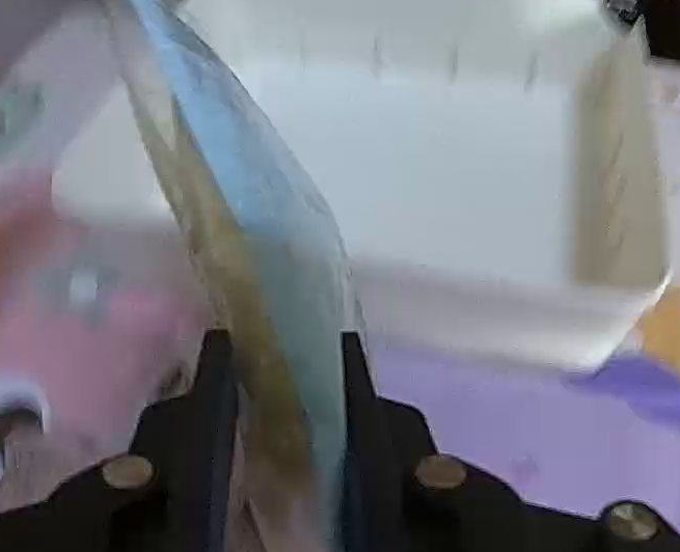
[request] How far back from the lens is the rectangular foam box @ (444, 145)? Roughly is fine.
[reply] About 42 cm.
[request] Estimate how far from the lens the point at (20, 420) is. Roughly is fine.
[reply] About 33 cm.
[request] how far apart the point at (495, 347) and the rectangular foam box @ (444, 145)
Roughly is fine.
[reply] About 17 cm.
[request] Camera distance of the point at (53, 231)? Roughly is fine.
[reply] About 41 cm.
